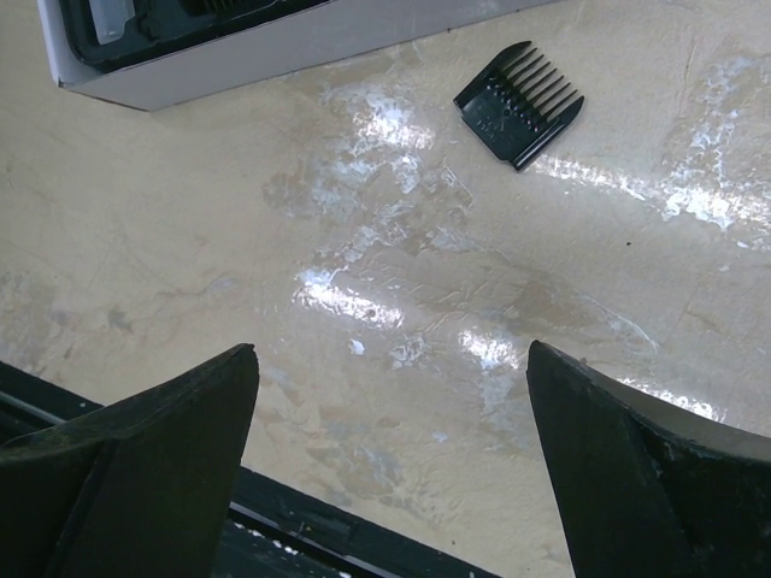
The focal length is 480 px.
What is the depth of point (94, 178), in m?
0.33
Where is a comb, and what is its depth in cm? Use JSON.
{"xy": [518, 105], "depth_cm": 23.0}
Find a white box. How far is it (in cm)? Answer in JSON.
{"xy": [341, 29], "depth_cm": 22.9}
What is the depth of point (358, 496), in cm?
29.9
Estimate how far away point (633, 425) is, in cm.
8.3
